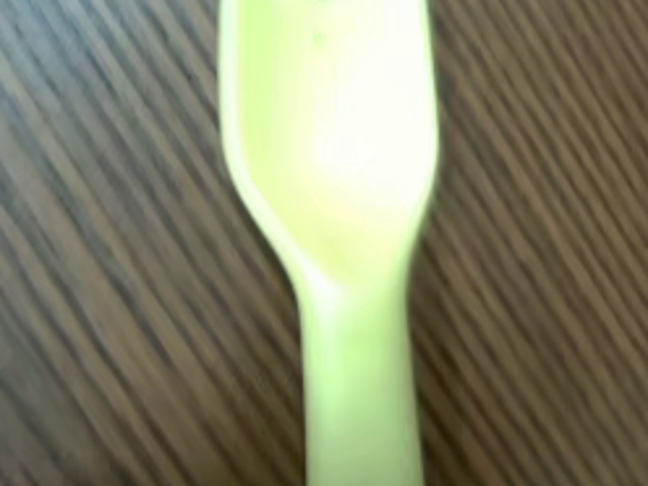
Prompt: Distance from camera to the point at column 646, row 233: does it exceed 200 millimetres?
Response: no

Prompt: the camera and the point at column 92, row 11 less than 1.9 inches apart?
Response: no

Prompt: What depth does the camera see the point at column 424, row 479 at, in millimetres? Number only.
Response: 108

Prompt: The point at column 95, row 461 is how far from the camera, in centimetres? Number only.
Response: 10

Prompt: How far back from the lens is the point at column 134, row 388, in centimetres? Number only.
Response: 10

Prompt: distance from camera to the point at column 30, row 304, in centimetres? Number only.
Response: 10

